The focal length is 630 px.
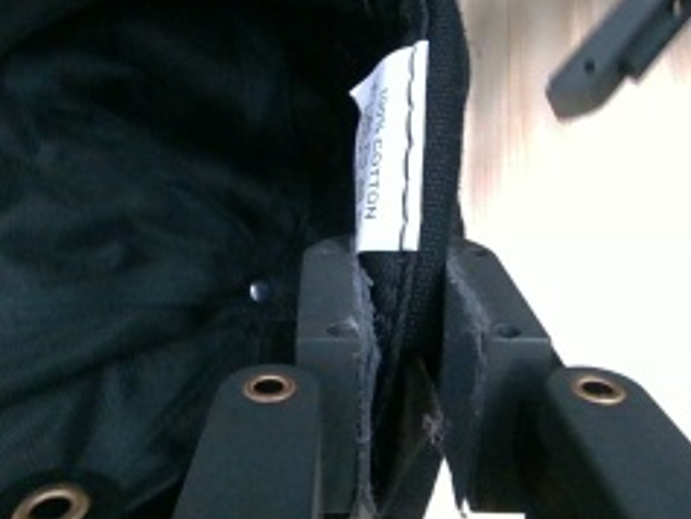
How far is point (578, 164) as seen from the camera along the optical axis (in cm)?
24.1

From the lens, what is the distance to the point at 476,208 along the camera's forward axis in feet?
0.762

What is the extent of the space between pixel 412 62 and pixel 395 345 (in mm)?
45

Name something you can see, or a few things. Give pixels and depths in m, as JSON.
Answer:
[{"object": "white label", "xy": [389, 147], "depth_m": 0.100}]

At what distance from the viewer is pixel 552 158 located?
242 mm

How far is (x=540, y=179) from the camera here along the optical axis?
9.37 inches

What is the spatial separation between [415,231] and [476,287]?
1.3 centimetres

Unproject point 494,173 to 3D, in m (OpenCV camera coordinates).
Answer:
(0.056, -0.032, 0.238)

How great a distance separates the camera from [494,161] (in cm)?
24.0

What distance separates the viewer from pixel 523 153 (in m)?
0.242

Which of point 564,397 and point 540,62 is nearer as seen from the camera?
point 564,397

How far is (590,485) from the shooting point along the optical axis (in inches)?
2.31

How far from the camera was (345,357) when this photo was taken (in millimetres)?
77

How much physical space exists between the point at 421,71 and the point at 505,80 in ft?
0.555

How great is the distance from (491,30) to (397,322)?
205 millimetres

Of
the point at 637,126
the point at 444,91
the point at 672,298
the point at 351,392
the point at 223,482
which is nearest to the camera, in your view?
the point at 223,482

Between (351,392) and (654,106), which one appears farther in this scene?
(654,106)

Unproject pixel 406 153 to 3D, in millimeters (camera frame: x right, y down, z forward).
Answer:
(9, -17, 98)
